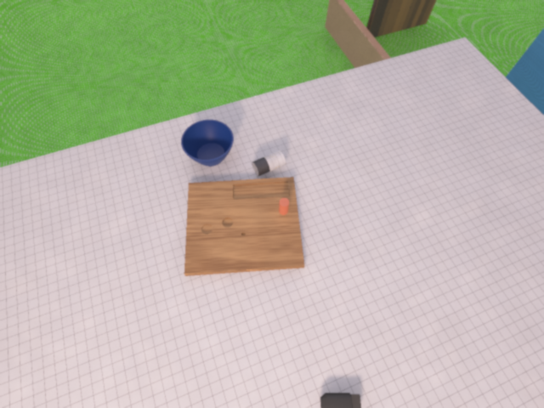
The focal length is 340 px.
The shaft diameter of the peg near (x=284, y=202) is 1.4 centimeters.
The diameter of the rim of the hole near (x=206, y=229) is 1.7 centimeters.
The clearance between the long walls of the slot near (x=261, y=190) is 2.7 centimeters.
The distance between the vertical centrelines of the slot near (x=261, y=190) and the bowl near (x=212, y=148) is 11.5 centimeters.
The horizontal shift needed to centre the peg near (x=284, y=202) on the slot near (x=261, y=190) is 5.1 centimeters.
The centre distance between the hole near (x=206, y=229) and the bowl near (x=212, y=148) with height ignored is 14.3 centimeters.
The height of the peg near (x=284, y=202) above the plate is 2.8 centimeters.
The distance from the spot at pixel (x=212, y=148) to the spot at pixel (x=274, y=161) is 11.8 centimeters.
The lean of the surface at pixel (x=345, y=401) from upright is 88°.
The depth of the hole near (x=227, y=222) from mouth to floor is 0.5 centimeters.
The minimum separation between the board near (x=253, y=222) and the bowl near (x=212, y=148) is 2.7 centimeters.
